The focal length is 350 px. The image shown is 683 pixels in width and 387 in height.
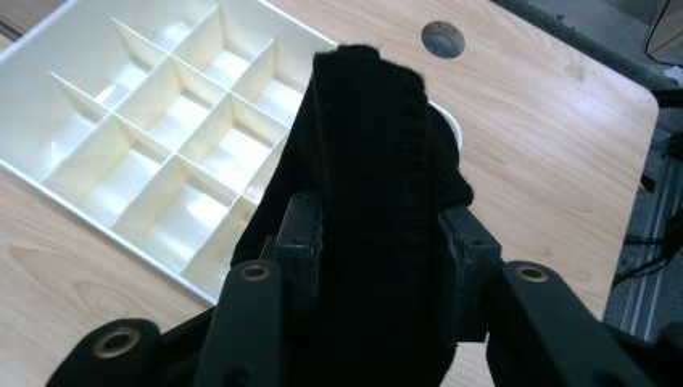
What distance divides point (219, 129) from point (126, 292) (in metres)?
0.146

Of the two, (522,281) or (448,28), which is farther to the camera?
(448,28)

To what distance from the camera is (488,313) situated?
71 mm

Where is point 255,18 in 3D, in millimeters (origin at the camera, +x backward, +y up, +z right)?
(-284, 142, -70)

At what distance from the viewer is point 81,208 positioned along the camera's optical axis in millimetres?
274

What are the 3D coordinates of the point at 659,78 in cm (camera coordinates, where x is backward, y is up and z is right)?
(-119.7, 39.5, 109.6)

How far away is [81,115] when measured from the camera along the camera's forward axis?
0.299m

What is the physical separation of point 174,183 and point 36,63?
4.90 inches

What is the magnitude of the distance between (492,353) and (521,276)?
0.017 meters

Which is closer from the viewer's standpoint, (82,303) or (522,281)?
(522,281)

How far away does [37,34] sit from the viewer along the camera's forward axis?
241mm

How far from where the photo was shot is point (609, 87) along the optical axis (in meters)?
0.387

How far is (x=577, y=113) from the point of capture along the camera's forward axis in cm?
37.0

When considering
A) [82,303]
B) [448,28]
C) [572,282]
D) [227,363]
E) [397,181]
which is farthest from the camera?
[448,28]

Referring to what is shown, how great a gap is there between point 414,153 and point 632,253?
124.4 centimetres

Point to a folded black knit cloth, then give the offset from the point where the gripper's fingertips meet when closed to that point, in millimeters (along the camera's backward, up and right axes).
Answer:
[371,186], offset (36, 8, -2)

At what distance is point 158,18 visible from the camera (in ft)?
1.048

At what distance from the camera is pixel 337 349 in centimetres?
7.8
